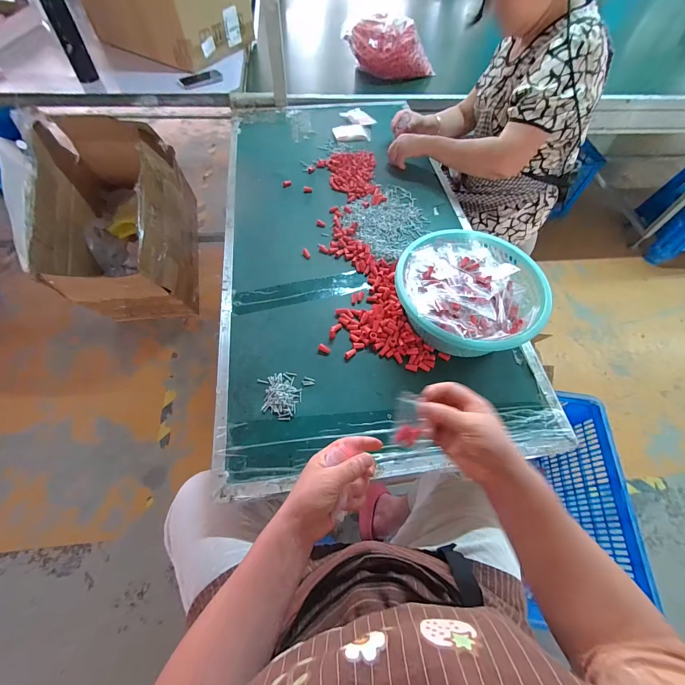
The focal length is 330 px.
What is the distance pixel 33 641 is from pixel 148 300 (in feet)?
3.882

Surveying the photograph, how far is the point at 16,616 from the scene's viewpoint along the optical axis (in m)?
1.010

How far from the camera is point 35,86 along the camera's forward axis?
1.379 meters

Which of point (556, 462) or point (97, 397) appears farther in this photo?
point (97, 397)

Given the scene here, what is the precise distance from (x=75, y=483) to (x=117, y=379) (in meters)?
0.504

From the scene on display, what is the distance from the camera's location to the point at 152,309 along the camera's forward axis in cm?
145.1

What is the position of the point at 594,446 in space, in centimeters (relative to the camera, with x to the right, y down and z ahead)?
(79.0, 32.6, 102.3)

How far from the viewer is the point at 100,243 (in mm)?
1417

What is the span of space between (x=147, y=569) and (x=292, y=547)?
1045 millimetres

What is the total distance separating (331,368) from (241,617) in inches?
14.82

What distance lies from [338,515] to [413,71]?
4.990 ft

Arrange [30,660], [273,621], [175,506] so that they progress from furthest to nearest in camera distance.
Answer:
1. [30,660]
2. [175,506]
3. [273,621]

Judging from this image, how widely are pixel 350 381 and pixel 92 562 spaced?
3.728ft

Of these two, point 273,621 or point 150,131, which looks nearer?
point 273,621

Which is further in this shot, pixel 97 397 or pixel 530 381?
pixel 97 397

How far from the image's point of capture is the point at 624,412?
1422 millimetres

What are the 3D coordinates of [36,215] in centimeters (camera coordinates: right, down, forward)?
(-109.3, -45.3, 116.4)

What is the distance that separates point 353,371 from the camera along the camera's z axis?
2.003ft

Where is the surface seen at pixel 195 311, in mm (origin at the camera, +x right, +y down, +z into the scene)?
(-696, -148, 1538)

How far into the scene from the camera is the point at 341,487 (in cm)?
36.1

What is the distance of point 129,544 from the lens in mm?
1081

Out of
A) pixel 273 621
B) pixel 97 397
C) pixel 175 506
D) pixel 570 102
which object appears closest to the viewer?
pixel 273 621

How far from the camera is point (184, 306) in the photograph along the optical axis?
1464 mm
